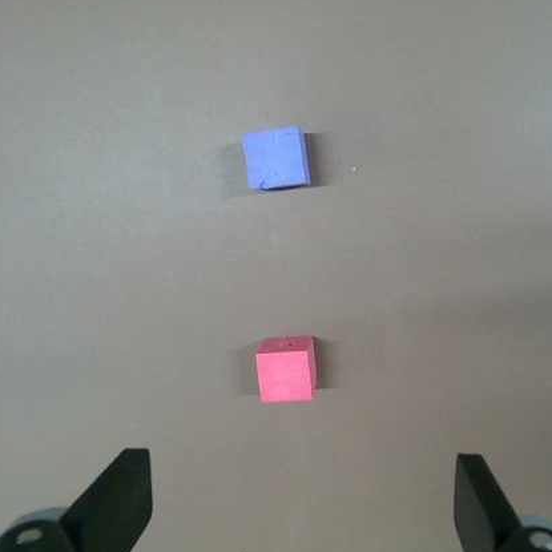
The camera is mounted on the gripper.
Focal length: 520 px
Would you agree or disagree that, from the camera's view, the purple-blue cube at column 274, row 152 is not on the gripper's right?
agree
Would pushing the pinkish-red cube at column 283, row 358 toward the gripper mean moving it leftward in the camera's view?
no
